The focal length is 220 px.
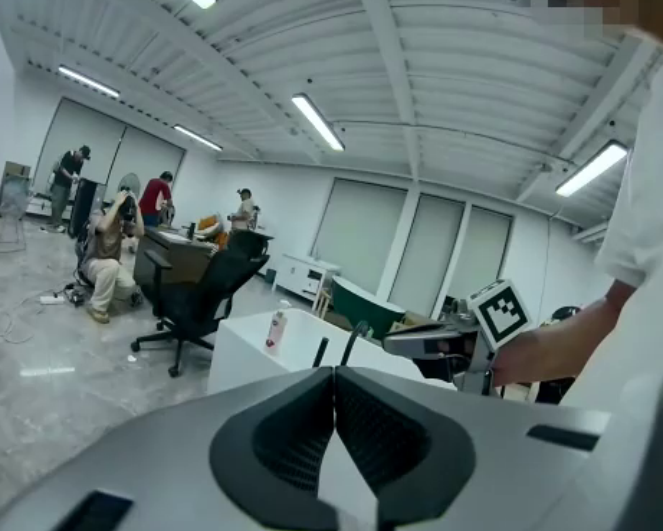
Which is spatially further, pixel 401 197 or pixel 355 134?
pixel 401 197

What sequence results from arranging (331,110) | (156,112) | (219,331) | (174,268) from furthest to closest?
1. (156,112)
2. (331,110)
3. (174,268)
4. (219,331)

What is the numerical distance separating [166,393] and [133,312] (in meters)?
1.115

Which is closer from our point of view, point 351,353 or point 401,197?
point 351,353

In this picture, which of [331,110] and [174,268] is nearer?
[174,268]

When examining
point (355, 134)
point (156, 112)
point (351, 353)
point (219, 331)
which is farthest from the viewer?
point (156, 112)

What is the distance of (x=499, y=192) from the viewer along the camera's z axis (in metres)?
2.911

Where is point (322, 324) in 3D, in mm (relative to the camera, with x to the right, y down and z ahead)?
(-64, 433, 1557)

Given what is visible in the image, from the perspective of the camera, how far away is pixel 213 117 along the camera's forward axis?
11.158 feet

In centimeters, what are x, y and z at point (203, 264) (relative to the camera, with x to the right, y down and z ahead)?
(-126.9, -1.4, 197.5)

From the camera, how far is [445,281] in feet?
10.927

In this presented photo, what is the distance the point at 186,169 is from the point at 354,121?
4.940 m

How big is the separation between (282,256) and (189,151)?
165.40 inches

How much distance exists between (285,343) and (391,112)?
279.9 centimetres

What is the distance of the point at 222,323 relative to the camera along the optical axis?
1051 millimetres

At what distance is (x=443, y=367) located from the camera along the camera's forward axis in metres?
0.277

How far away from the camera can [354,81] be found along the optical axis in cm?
194.1

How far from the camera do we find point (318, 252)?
443.7cm

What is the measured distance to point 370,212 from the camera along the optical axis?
402.9 centimetres

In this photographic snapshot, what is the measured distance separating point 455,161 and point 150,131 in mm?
6464

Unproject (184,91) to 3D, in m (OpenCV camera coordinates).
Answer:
(-2.386, -2.831, 2.556)

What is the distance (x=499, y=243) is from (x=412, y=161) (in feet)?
6.495

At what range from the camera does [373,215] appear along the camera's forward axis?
13.138 feet
